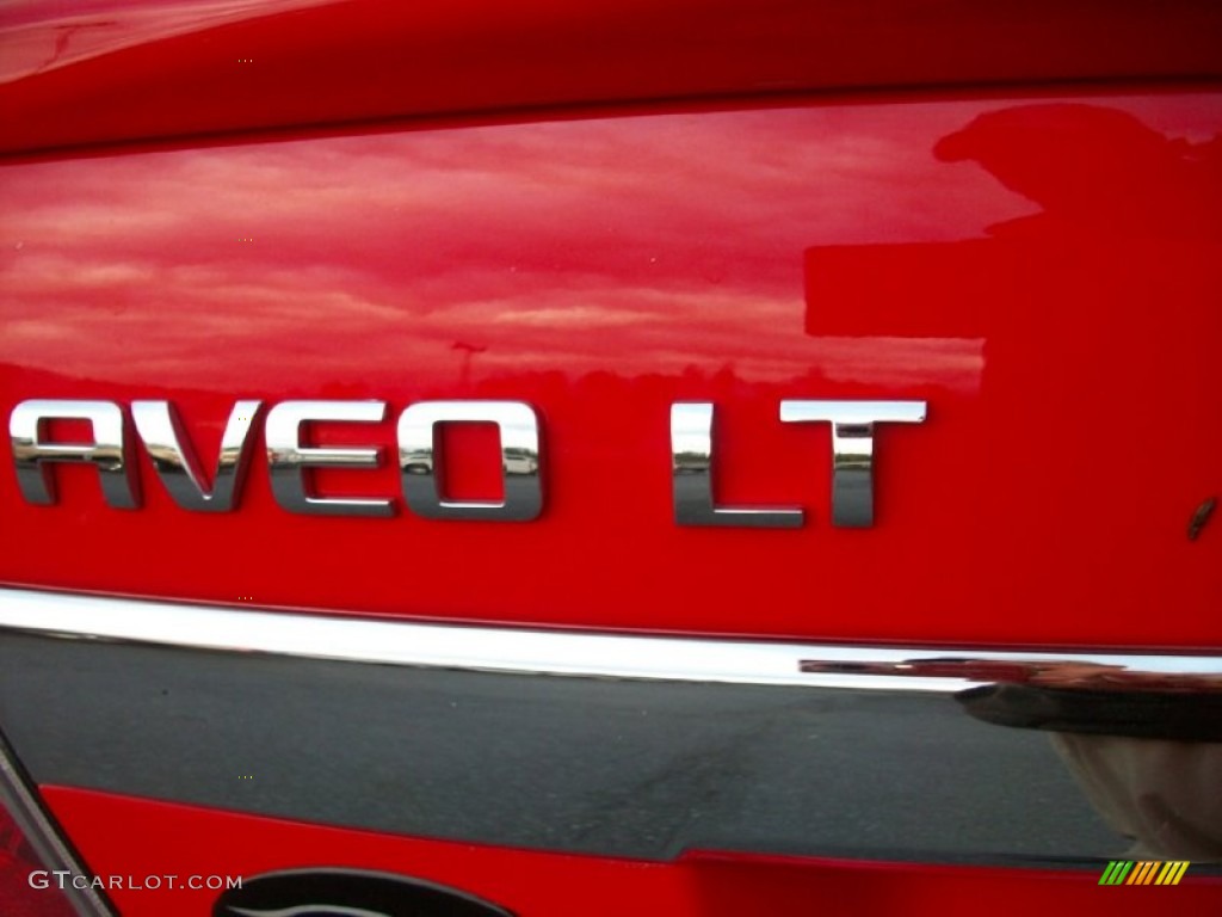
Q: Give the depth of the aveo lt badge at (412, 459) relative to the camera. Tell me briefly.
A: Roughly 36.5 centimetres.
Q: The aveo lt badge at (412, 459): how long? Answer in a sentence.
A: It's about 21.0 centimetres long.
